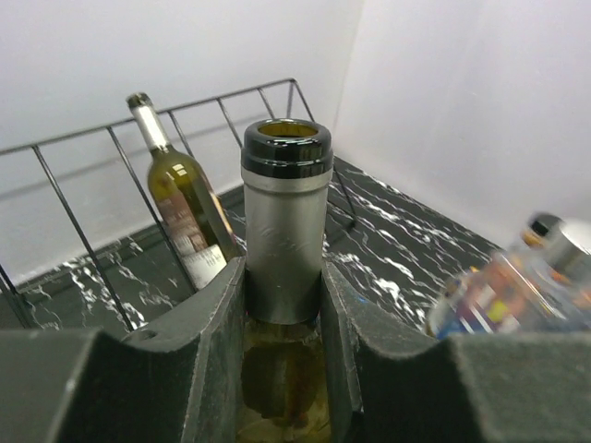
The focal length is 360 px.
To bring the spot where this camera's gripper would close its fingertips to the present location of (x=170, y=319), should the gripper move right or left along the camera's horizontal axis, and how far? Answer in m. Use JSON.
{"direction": "left", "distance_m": 0.028}

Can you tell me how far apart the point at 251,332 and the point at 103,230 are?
513 mm

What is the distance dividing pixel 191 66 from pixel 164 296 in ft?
1.120

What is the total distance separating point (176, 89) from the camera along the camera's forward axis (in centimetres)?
54.2

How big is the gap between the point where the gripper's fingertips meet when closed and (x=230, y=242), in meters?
0.326

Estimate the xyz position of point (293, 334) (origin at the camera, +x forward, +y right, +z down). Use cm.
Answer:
(13.3, 0.2, 4.1)

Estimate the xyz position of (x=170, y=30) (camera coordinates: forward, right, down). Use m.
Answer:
(0.489, -0.161, -0.264)

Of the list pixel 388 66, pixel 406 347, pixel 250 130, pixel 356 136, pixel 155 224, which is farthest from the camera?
pixel 356 136

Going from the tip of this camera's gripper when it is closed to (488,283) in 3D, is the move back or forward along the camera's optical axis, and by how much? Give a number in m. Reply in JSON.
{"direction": "forward", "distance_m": 0.096}

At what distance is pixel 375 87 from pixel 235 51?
334 mm

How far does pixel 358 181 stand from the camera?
80.6cm

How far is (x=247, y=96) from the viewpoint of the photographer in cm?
65.3

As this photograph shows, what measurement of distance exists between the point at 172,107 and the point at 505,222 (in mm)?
630

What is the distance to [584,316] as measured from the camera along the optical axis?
20.9 centimetres

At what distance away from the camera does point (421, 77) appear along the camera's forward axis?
2.293 feet

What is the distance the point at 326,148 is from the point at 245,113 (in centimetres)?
60.0

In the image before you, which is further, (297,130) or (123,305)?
(123,305)

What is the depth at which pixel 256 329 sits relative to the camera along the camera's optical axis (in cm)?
13.4

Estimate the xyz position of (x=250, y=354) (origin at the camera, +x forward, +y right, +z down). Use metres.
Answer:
(0.136, -0.014, 0.049)

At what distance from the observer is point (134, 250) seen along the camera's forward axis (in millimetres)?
570

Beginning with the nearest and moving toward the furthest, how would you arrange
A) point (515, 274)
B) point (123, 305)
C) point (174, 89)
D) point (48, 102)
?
point (515, 274) < point (48, 102) < point (123, 305) < point (174, 89)

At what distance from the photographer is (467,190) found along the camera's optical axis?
2.347ft

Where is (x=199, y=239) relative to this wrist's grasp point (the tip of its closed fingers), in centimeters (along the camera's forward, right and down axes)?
(29.5, -10.7, 0.0)

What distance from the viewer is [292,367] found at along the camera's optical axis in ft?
0.442

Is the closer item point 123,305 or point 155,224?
point 123,305

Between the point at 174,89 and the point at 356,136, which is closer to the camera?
the point at 174,89

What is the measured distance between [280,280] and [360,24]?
2.548 ft
